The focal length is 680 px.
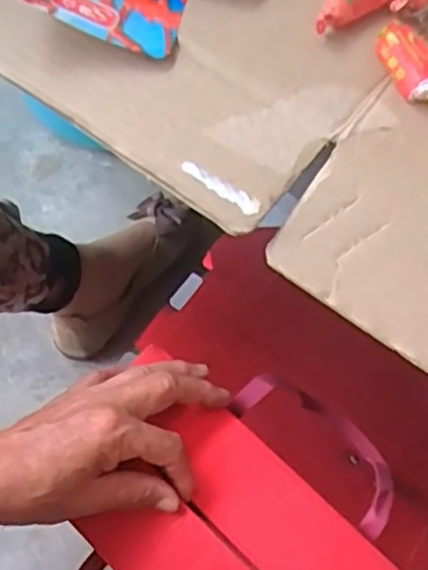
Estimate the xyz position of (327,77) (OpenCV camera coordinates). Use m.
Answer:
(0.061, -0.112, 0.370)

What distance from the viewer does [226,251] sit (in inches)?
27.70

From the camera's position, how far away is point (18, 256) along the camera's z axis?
54.0 cm

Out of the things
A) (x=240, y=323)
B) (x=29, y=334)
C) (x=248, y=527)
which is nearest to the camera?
(x=248, y=527)

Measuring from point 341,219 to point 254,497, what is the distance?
19.5 cm

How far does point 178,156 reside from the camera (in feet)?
1.151

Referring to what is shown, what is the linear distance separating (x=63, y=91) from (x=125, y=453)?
0.670ft

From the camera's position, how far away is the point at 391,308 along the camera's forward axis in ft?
1.112

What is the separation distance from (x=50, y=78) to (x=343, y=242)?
0.183 meters

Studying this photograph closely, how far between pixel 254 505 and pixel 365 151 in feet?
0.762

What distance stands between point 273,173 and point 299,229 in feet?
0.104

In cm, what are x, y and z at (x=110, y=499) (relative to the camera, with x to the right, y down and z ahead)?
(-6.0, 12.4, 38.7)

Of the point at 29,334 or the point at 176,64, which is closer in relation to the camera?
the point at 176,64

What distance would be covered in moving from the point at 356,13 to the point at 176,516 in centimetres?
31.0

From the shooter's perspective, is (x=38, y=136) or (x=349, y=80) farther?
(x=38, y=136)

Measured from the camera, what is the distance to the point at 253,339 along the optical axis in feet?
2.291

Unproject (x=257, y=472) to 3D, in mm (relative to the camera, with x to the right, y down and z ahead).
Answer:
(28, 123, 441)

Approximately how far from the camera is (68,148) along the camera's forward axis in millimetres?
879

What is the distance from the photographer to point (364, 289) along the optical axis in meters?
0.343

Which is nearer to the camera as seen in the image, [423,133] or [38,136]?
[423,133]

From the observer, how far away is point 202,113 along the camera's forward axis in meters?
0.359

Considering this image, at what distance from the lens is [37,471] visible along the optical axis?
359mm

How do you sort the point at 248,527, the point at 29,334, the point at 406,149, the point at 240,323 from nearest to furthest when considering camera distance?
the point at 406,149 → the point at 248,527 → the point at 240,323 → the point at 29,334
